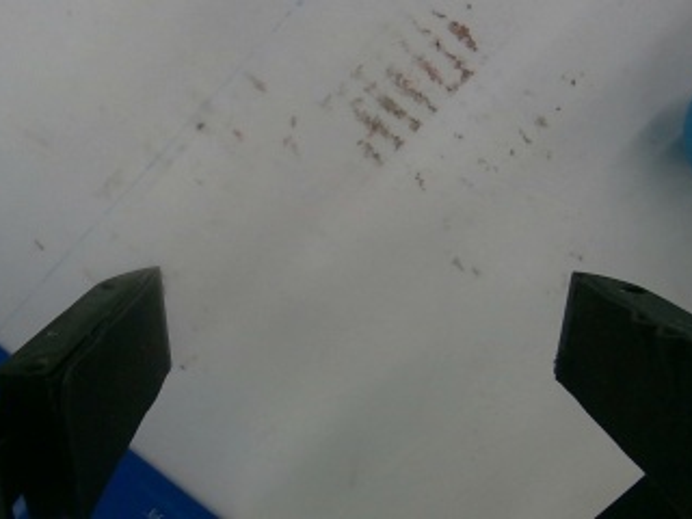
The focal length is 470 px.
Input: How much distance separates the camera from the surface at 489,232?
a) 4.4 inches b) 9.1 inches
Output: b) 9.1 inches
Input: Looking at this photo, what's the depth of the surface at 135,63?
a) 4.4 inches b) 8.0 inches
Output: b) 8.0 inches
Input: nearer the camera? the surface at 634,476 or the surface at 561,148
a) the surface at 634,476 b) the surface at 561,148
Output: b) the surface at 561,148
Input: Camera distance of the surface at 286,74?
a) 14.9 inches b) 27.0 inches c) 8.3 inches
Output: c) 8.3 inches
